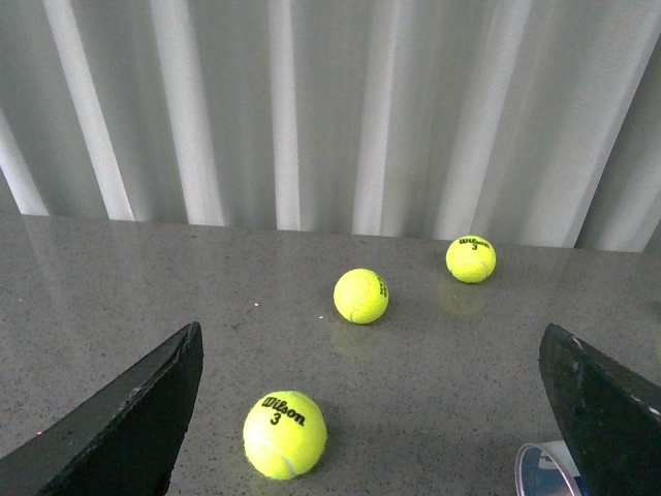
[request] How long would a straight line from the spot at (48, 292) to the spot at (303, 112) be in inches? Tell me briefly.
[reply] That's roughly 16.6 inches.
[request] How far away does the spot at (96, 403) sit from the point where this was shot in inches? Tell me briefly.
[reply] The camera is 2.8 inches from the spot at (96, 403).
[request] How far does the camera sit from the spot at (368, 164) in inches? Tell me briefly.
[reply] Approximately 25.5 inches.
[request] Depth estimate for the spot at (303, 112), please. In inches, please. Tell me briefly.
[reply] The depth is 23.6 inches.
[request] checking depth order, the spot at (48, 292) or the spot at (192, 245) nearer the camera? Tell me briefly.
[reply] I'd say the spot at (48, 292).
[request] Is the spot at (284, 453) nearer to the point the photo was taken from than the spot at (310, 363)? Reply YES or NO.
[reply] YES
[request] Estimate how far the spot at (96, 403) lies from the spot at (368, 164) in the physical scene. In inches, please. Tell me briefly.
[reply] Estimated: 24.0 inches.
